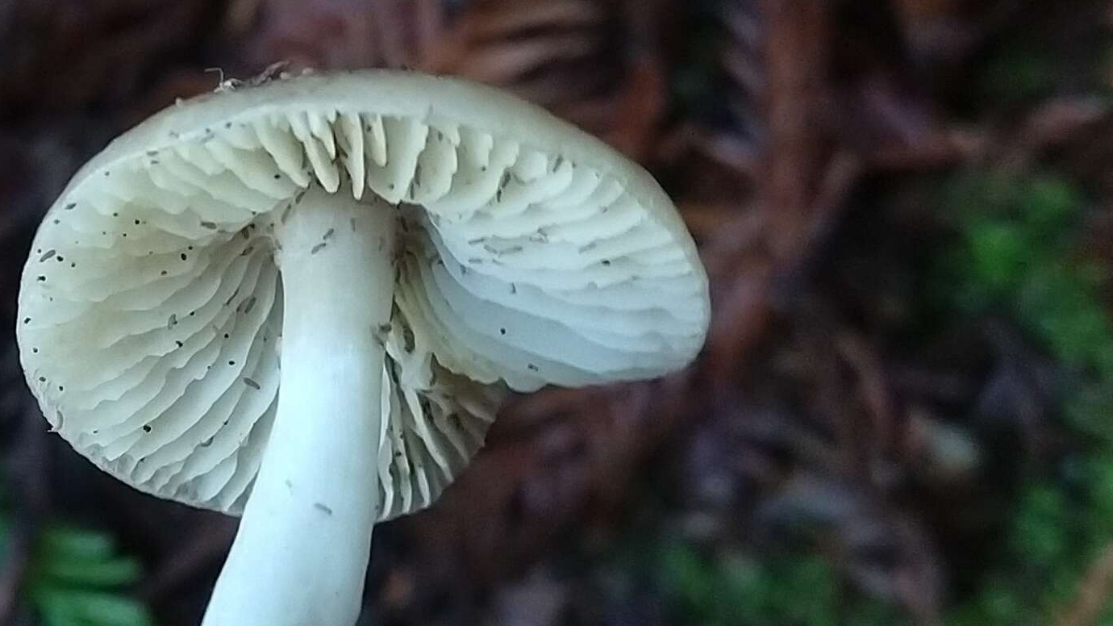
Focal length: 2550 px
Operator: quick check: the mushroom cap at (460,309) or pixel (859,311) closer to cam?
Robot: The mushroom cap at (460,309).
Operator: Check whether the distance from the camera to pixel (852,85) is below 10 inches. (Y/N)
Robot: Y.
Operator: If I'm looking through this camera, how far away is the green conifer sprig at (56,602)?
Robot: 7.2 inches.
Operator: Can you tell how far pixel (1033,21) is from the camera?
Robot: 7.3 inches.
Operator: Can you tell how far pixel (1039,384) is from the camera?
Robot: 7.0 inches.
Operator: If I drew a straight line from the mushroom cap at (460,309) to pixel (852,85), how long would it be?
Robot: 1.8 inches.
